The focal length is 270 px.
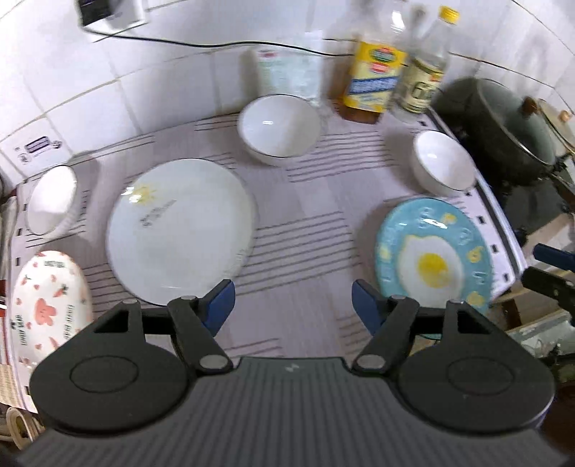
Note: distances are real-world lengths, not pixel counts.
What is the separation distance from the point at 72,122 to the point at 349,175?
0.465m

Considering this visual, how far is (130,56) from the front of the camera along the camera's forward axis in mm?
267

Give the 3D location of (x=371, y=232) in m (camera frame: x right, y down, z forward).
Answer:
(0.115, 0.009, 0.372)

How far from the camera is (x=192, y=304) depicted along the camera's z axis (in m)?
0.097

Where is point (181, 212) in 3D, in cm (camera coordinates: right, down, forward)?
(-15.0, -1.9, 35.6)

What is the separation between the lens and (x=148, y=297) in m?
0.285

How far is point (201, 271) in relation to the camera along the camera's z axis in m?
0.311

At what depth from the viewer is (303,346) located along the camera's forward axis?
295 mm

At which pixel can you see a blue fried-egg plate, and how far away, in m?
(435, 251), 0.355 m

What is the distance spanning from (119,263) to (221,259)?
0.139 meters

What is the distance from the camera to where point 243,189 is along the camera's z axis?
0.354m

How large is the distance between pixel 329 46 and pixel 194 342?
44.2cm

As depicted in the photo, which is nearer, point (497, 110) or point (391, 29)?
point (391, 29)

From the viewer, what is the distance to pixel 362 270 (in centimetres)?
34.5

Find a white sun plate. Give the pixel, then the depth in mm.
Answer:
(179, 230), 346 mm

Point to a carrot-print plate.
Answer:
[47, 308]

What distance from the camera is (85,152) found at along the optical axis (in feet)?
1.215

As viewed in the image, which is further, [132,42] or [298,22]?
[298,22]

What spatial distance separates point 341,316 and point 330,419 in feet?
0.943

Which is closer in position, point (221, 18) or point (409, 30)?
point (221, 18)
